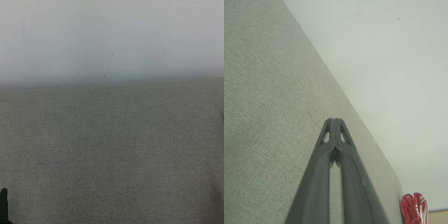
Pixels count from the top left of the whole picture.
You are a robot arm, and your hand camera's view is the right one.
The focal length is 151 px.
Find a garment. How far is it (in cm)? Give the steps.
Position in the image: (414, 208)
Opposite edges: (401, 208), (427, 208)
Span in the image = 427 - 401 = 26 px
Physical span ≈ 8.4 cm
Depth = focal length × physical span / span in the image = 151 × 8.4 / 26 = 48.8 cm
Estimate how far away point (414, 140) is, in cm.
77.9
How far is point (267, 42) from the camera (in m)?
0.255
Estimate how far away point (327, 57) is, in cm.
58.5
